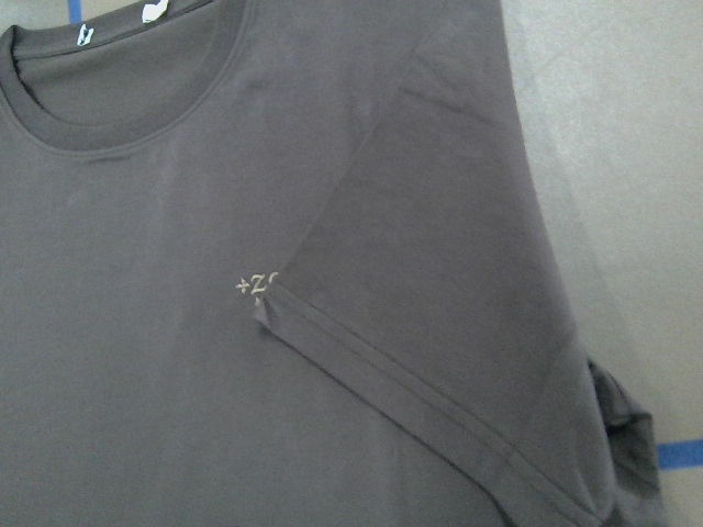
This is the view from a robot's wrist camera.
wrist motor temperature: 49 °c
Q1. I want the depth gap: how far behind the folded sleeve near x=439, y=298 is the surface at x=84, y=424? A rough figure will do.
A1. around 5 cm

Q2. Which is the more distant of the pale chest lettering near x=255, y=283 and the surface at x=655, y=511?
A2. the pale chest lettering near x=255, y=283

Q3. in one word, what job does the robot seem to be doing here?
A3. folding

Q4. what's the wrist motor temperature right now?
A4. 49 °c

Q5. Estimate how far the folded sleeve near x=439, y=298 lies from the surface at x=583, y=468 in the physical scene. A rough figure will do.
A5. around 10 cm

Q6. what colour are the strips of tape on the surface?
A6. the strips are blue.

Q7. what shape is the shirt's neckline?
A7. it's a rounded crew neck.

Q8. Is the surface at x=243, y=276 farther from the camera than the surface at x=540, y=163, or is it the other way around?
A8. the surface at x=243, y=276

